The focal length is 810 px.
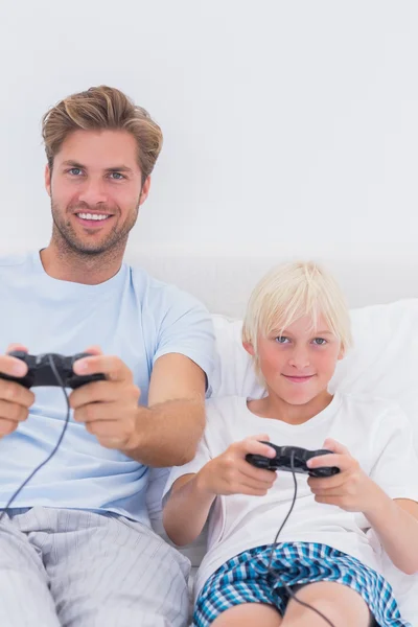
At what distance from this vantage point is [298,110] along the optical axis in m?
1.96

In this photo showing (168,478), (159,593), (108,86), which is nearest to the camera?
(159,593)

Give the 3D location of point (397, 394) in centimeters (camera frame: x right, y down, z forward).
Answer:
(37, 16, 160)

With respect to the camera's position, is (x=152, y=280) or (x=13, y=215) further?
(x=13, y=215)

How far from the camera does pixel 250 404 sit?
1.51 metres

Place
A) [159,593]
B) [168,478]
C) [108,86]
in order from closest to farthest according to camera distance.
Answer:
[159,593], [168,478], [108,86]

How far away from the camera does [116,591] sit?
1.17 meters

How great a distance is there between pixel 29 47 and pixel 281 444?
113 cm

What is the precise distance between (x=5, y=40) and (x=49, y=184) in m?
0.47

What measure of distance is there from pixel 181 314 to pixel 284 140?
62 centimetres

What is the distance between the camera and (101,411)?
1.12 m

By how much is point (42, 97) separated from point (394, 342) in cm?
100

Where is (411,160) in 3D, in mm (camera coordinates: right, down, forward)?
(499, -378, 1998)

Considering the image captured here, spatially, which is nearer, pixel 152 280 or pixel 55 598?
pixel 55 598

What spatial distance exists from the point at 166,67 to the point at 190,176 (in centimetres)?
26

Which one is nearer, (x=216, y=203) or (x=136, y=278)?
(x=136, y=278)

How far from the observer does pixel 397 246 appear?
2.02m

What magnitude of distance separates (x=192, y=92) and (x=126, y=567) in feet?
3.81

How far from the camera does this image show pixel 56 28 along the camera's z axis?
1897 mm

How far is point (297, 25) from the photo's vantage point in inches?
75.8

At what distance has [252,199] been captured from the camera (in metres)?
1.98

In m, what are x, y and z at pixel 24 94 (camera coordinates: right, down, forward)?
(-0.44, -0.52, 1.92)

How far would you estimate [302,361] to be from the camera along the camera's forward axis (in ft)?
4.56
